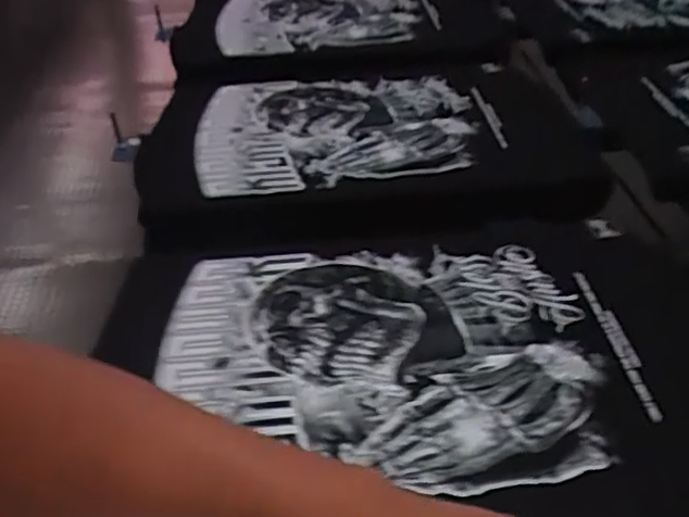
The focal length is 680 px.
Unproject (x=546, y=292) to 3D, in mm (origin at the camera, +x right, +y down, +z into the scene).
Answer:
(220, 37, 742)

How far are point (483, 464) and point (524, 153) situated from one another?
0.50 m

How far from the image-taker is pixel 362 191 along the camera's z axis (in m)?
0.95

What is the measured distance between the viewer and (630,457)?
0.58 m

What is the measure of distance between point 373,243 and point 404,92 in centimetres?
40.3

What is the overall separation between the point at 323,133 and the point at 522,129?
289 mm

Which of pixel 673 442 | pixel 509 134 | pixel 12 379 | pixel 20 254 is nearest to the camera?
pixel 12 379

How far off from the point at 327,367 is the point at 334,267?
15.7 centimetres

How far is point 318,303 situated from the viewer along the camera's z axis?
0.75 metres

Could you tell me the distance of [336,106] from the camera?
1.11 meters

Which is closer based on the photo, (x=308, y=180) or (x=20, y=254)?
(x=308, y=180)

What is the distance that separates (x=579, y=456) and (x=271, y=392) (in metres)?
0.28

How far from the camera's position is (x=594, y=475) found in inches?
22.53

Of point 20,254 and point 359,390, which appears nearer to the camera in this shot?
point 359,390

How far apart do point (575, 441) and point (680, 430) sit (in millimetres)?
91

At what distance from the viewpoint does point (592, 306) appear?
0.72 meters

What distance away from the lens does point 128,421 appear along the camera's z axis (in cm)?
32.3

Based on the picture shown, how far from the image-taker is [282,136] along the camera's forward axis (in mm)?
1066

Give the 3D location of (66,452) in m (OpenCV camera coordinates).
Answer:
(-0.131, 0.092, 0.323)

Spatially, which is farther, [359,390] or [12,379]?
[359,390]

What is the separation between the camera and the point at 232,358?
0.69m

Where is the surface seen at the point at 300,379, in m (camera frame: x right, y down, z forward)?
(-0.043, 0.118, 0.664)

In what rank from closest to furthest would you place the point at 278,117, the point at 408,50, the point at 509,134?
the point at 509,134 < the point at 278,117 < the point at 408,50
